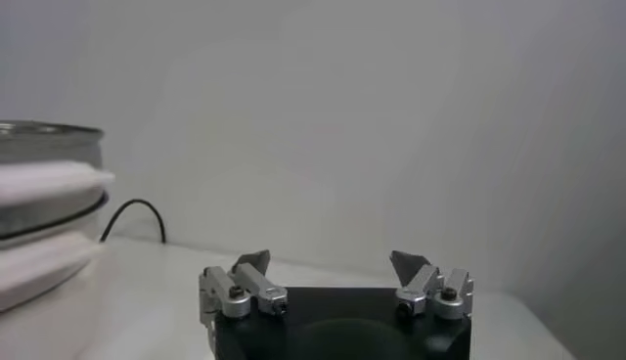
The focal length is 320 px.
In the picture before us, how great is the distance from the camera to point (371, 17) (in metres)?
0.495

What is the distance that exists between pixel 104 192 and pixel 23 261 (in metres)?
0.126

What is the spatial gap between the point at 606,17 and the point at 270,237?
24.00 inches

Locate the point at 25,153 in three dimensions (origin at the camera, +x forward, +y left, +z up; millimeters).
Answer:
(229, 210, 20)

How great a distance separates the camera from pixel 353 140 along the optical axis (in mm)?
530

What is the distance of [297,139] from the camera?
54.4 centimetres

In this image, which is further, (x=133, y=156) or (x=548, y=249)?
(x=133, y=156)

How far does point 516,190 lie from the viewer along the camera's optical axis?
507 mm

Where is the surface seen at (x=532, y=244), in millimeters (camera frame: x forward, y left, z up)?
(518, -352, -102)

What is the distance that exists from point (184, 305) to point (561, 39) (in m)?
0.650

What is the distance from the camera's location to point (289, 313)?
0.470 feet

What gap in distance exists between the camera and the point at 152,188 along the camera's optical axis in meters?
0.604

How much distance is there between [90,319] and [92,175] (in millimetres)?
164

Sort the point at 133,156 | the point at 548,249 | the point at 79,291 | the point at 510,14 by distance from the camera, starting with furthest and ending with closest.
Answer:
the point at 133,156 > the point at 548,249 > the point at 510,14 > the point at 79,291

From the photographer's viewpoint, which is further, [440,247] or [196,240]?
[196,240]

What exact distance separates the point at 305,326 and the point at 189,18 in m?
0.575

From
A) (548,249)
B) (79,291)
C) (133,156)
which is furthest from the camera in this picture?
(133,156)

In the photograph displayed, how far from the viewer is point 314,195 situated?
55.6 centimetres

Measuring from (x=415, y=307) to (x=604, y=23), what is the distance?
55.4 cm

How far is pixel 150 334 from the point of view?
1.182 ft

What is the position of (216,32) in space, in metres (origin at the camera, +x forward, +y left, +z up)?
(0.540, 0.170, 0.252)

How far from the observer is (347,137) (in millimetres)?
531

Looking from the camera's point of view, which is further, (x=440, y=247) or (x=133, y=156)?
(x=133, y=156)
